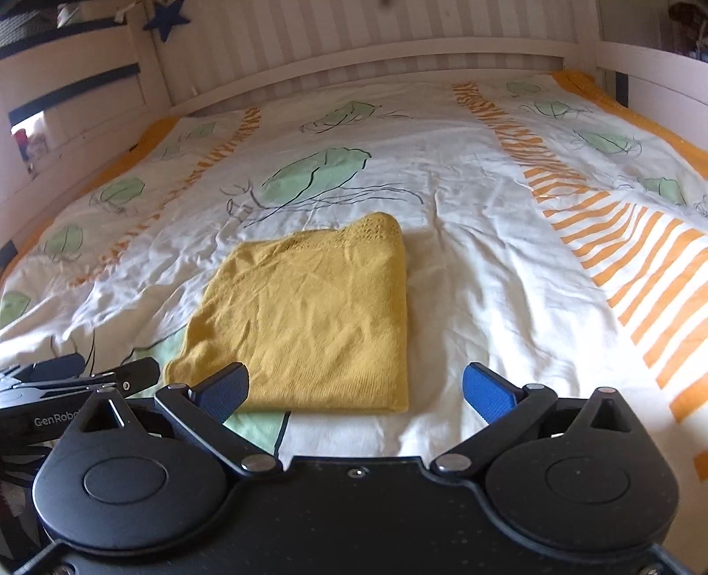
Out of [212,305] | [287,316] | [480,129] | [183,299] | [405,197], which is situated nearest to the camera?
[287,316]

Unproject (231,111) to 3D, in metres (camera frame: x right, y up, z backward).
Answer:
(-0.556, 0.782, -1.218)

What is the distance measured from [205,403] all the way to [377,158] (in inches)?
23.76

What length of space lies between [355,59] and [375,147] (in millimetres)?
740

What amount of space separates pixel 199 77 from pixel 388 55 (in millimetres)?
869

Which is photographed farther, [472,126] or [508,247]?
[472,126]

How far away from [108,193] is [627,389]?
113.5cm

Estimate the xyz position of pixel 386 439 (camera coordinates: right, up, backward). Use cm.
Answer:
(1.8, -9.6, -19.8)

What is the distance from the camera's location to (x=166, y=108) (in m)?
1.224

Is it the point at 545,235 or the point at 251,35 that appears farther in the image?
the point at 251,35

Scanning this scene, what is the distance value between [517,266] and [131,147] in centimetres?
146.3

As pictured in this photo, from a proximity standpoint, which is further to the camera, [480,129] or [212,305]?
[480,129]

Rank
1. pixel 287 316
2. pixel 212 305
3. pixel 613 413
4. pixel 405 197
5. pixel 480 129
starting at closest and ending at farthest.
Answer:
pixel 613 413
pixel 287 316
pixel 212 305
pixel 405 197
pixel 480 129

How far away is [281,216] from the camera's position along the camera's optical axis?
513 millimetres

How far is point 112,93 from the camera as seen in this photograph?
0.907 m

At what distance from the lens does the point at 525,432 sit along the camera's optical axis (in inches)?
2.56

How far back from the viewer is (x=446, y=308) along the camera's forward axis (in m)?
0.275

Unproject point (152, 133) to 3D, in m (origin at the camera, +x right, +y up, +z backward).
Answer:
(-0.890, 0.678, -1.105)

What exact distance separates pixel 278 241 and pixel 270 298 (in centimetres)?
11.0

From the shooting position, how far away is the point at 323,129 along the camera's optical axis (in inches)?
35.92

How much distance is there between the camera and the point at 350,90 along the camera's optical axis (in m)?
1.122

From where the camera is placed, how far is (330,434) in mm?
207

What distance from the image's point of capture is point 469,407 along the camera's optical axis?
202mm
